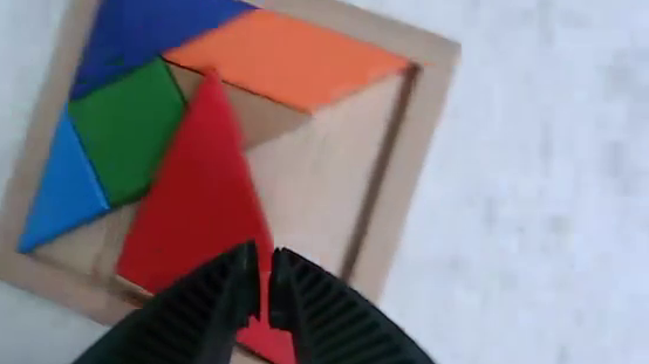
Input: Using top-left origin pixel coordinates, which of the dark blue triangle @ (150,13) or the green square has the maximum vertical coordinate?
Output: the green square
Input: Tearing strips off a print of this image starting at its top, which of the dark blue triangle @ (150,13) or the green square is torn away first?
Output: the dark blue triangle
